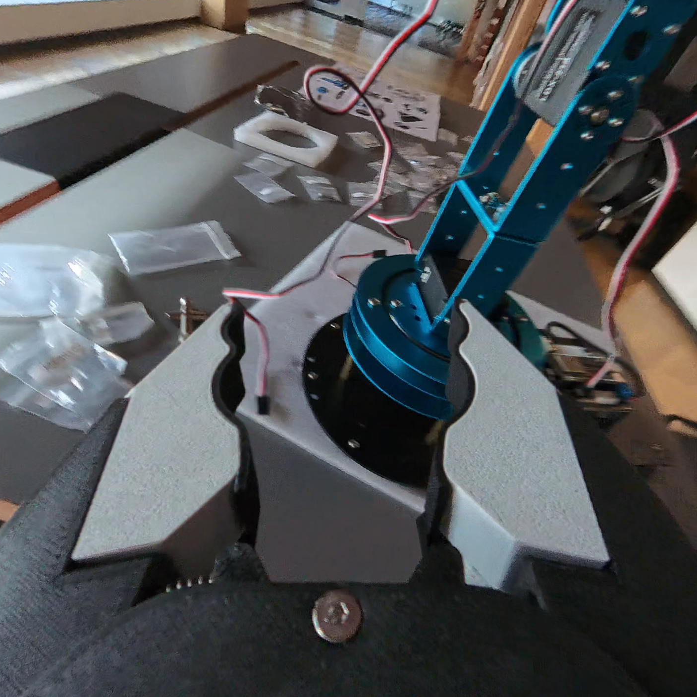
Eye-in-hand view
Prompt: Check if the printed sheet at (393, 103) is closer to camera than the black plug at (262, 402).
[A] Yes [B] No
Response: B

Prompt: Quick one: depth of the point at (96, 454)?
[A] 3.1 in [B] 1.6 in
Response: A

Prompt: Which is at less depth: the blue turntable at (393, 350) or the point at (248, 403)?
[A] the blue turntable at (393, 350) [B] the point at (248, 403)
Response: A

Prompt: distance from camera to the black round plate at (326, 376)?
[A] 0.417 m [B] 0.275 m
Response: B

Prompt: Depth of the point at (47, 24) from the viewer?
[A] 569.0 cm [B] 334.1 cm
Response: B

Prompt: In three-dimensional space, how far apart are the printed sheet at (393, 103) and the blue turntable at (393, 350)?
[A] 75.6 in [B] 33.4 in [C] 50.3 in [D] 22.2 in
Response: B

